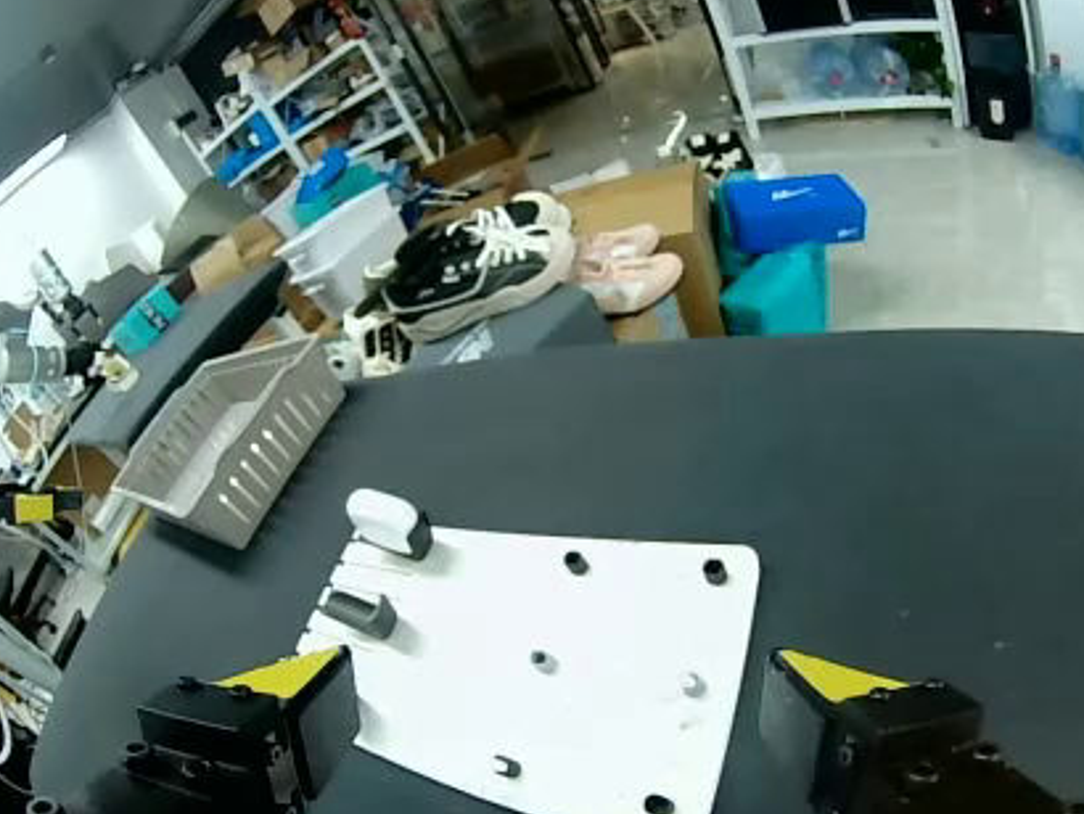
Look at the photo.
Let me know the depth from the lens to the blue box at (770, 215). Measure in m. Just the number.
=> 1.14
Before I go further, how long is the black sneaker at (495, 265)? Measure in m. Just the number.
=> 0.29
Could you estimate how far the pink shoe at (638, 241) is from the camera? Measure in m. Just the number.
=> 0.98
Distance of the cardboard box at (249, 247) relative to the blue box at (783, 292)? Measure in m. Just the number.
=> 2.05
